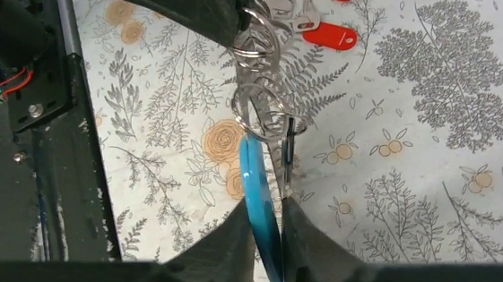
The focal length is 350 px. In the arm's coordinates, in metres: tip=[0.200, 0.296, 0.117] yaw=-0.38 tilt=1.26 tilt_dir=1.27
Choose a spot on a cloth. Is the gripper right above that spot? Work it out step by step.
Cloth: pixel (425, 152)
Going straight down, the gripper lands at: (268, 205)
Gap right in the picture ≈ 0.085 m
Gap up in the picture ≈ 0.059 m
Picture right, in the arm's axes = (cos(yaw), sin(yaw)) = (cos(-0.38), sin(-0.38)) = (0.929, -0.371)
Picture up, in the arm's axes = (-sin(yaw), cos(yaw)) = (0.371, 0.929)
Move = gap right × picture right + gap up × picture up = 0.085 × (0.929, -0.371) + 0.059 × (0.371, 0.929) = (0.101, 0.023) m
New position = tip + move = (0.200, 0.296) + (0.101, 0.023) = (0.301, 0.319) m
Length of the move = √(0.101² + 0.023²) = 0.104 m
Lined up (within 0.02 m)? 0.104 ≥ 0.02, so no
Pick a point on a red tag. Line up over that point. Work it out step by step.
Red tag: pixel (332, 36)
Going straight down, the gripper lands at: (268, 205)
Gap right in the picture ≈ 0.028 m
Gap up in the picture ≈ 0.170 m
Picture right, in the arm's axes = (cos(yaw), sin(yaw)) = (cos(-0.38), sin(-0.38)) = (0.929, -0.371)
Picture up, in the arm's axes = (-sin(yaw), cos(yaw)) = (0.371, 0.929)
Move = gap right × picture right + gap up × picture up = 0.028 × (0.929, -0.371) + 0.170 × (0.371, 0.929) = (0.089, 0.148) m
New position = tip + move = (0.200, 0.296) + (0.089, 0.148) = (0.289, 0.444) m
Length of the move = √(0.089² + 0.148²) = 0.173 m
Lined up to begin with (within 0.02 m)? 0.173 ≥ 0.02, so no
